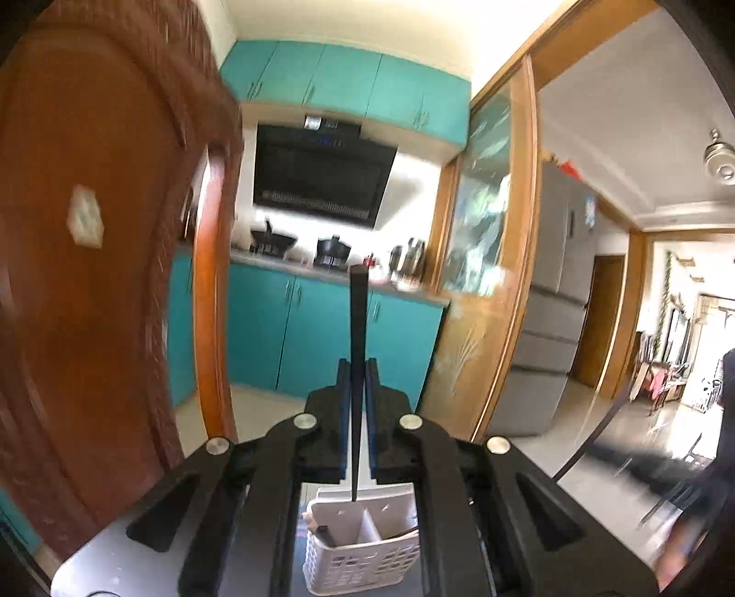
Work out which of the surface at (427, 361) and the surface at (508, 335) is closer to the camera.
surface at (508, 335)
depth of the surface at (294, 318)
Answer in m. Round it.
1.5
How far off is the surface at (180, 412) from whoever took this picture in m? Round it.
1.1
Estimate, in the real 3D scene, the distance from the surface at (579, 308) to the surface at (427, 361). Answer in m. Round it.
1.1
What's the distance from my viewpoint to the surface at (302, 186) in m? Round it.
1.8
